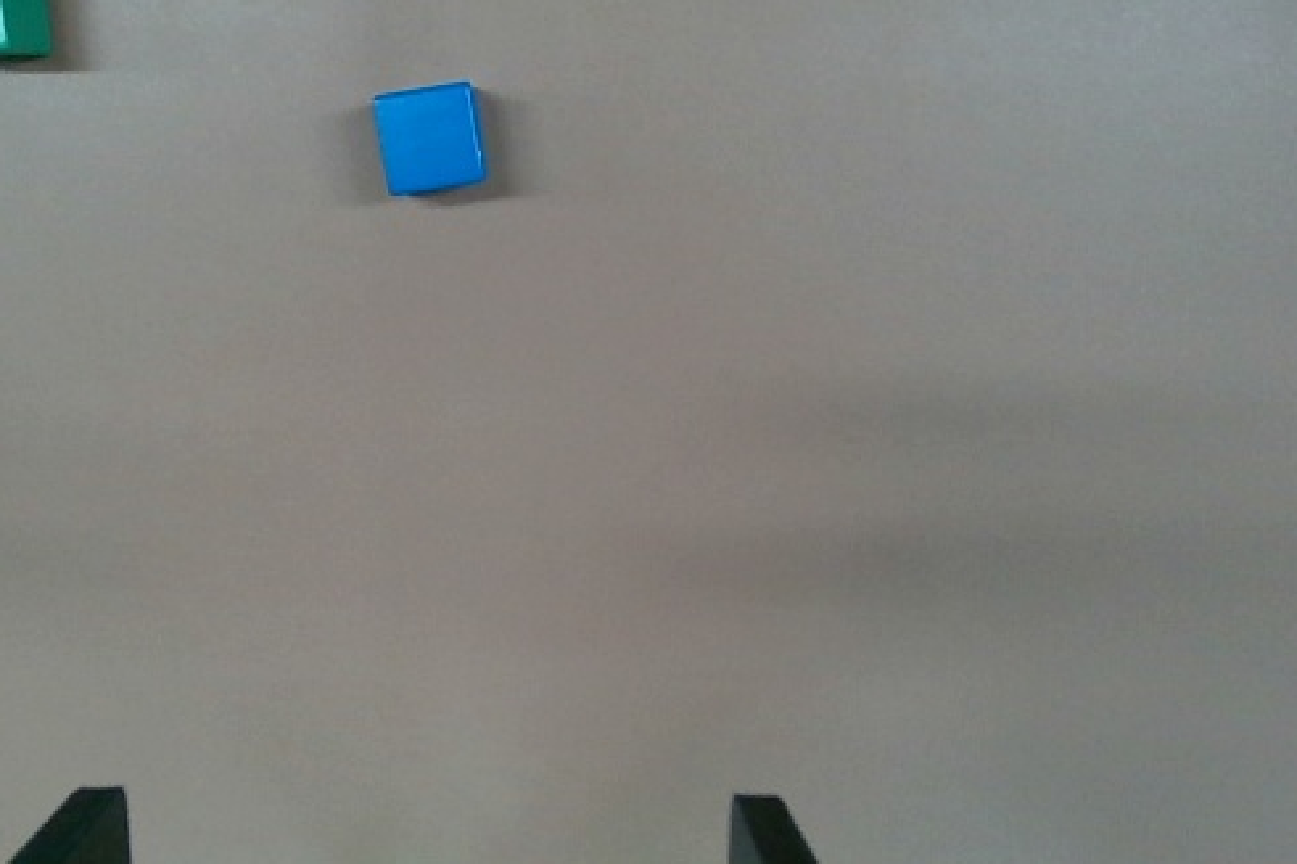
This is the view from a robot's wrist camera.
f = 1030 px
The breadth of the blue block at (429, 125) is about 2.0 inches.
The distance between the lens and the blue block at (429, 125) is 19.7 inches.
